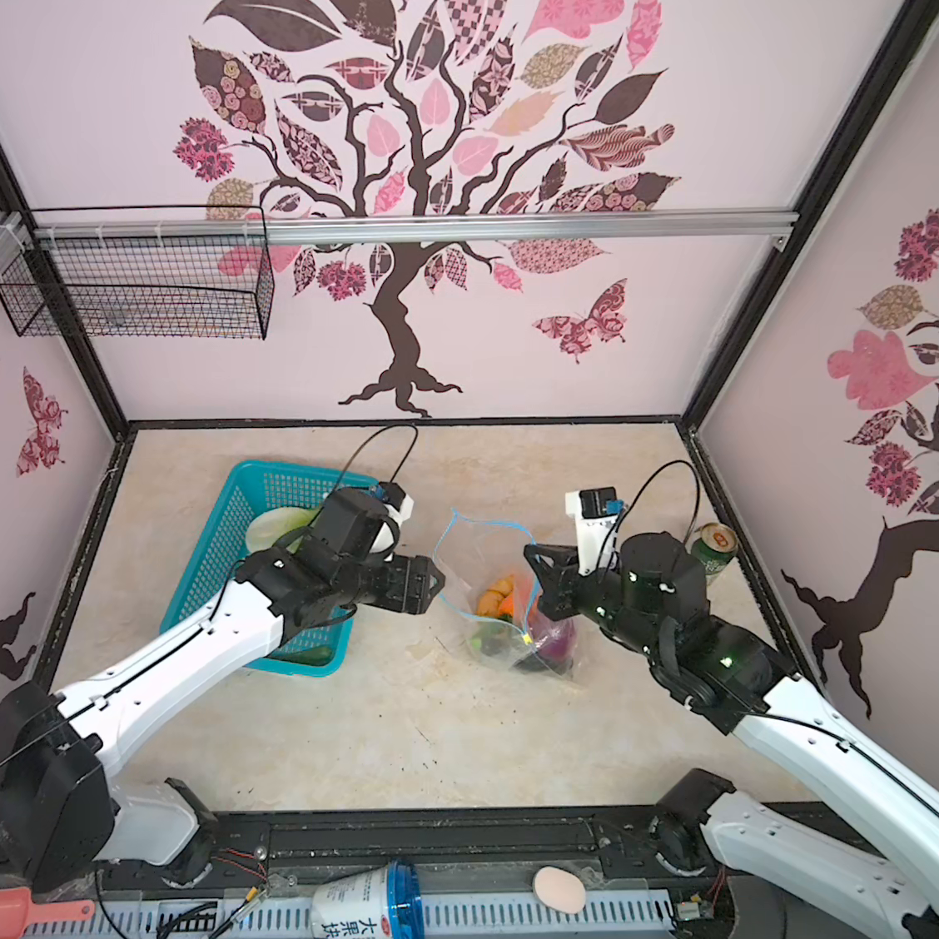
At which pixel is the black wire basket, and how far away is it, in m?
(83, 271), 0.965 m
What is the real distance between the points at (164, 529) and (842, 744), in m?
0.982
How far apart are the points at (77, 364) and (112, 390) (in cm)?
9.7
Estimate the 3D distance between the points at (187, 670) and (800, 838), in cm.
58.9
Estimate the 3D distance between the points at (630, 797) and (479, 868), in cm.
23.2
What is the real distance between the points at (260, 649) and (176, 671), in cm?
8.3
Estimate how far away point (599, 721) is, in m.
0.869
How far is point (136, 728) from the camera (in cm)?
44.8
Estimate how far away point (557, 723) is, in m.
0.867
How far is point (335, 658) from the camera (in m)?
0.824
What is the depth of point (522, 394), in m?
1.243
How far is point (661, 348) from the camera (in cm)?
116.5
